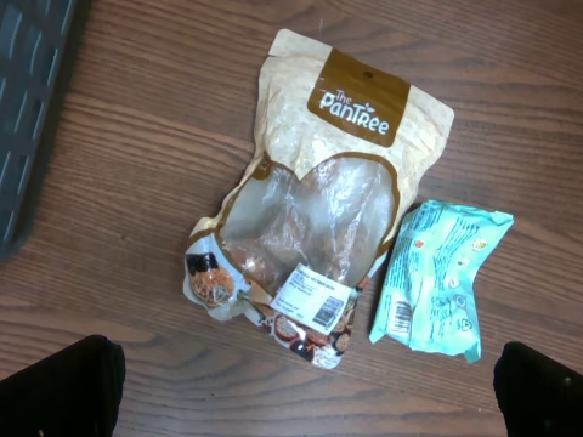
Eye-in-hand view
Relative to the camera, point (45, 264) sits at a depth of 30 centimetres.
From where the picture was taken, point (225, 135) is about 31 centimetres away.
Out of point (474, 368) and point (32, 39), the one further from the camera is point (474, 368).
